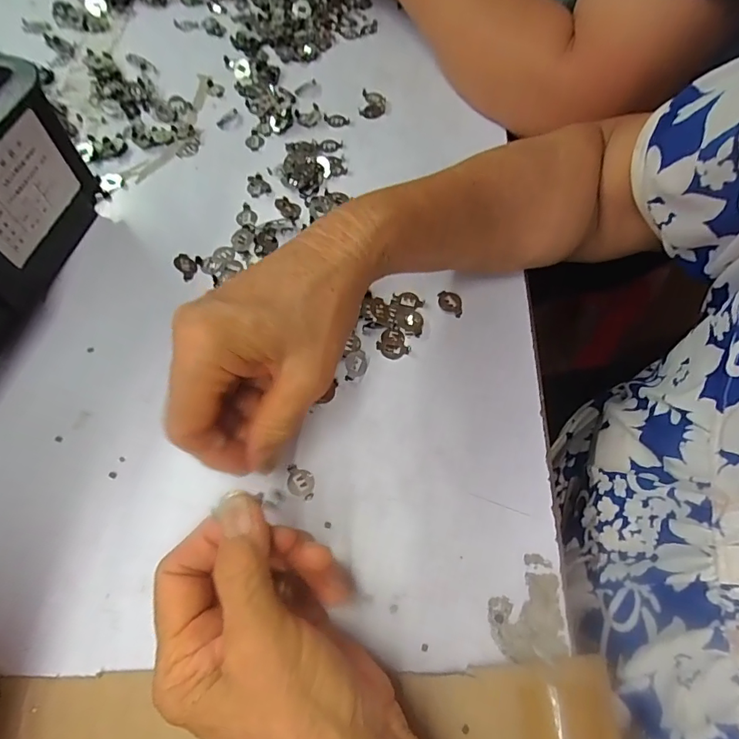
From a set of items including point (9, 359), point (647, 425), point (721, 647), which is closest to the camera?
point (721, 647)

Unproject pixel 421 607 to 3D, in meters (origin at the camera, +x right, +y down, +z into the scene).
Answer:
(0.029, 0.131, 0.248)

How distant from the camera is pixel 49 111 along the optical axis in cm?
31.6

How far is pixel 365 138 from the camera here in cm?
41.1

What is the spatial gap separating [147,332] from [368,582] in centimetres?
22.4

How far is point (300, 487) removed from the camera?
0.915ft

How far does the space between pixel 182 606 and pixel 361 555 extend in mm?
100

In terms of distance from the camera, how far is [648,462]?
0.28m

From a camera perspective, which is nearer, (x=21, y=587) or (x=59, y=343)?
(x=21, y=587)

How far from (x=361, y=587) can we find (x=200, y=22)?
1.787 feet

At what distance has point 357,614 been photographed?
0.805 feet

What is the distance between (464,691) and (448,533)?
3.09 inches

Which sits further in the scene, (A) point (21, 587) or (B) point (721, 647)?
(A) point (21, 587)

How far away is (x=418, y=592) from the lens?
0.25 metres

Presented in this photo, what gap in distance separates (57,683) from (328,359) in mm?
218

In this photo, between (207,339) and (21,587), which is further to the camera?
(21,587)

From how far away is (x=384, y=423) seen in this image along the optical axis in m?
0.30

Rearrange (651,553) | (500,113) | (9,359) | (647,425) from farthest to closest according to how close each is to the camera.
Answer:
(500,113) → (9,359) → (647,425) → (651,553)

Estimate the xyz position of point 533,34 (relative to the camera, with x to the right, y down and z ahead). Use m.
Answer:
(0.123, -0.248, 0.360)

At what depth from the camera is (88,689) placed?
0.23 meters

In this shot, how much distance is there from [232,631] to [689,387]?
272 mm

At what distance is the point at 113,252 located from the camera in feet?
1.20

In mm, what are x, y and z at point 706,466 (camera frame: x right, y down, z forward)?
(179, 52, 237)
